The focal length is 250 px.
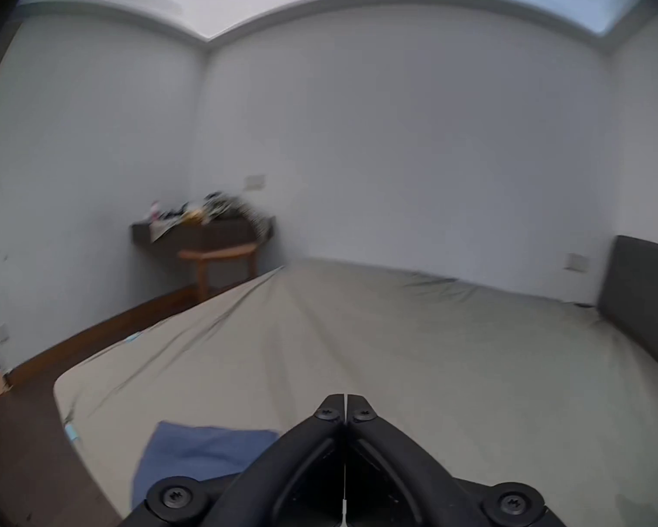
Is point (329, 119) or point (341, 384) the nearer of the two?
point (341, 384)

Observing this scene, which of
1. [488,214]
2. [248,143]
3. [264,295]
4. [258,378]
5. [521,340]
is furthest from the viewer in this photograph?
[248,143]

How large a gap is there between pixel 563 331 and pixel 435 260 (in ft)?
2.619

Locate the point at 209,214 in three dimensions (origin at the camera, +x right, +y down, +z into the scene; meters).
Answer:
(-0.682, -0.292, 1.306)

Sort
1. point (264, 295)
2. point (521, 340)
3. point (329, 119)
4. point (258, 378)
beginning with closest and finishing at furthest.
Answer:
point (258, 378) < point (521, 340) < point (264, 295) < point (329, 119)

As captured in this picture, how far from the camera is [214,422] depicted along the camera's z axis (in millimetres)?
354

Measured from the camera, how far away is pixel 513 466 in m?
0.238

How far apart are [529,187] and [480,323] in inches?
35.49

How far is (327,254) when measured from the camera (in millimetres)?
1591

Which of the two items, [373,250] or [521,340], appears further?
[373,250]

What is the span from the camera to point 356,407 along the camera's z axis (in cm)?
8.7

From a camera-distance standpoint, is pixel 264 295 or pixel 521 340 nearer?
pixel 521 340

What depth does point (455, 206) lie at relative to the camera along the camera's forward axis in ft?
4.059

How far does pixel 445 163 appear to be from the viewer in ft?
3.960

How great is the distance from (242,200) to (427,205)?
4.225ft

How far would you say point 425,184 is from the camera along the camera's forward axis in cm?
127.6

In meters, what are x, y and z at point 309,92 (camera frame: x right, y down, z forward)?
(-0.149, -1.142, 1.407)

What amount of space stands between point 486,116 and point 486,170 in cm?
33.2

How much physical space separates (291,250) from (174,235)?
774 mm

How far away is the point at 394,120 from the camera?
1259mm

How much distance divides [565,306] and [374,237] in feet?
4.078

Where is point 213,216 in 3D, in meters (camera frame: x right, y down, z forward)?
(-0.674, -0.282, 1.342)

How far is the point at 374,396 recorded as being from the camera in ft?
1.482
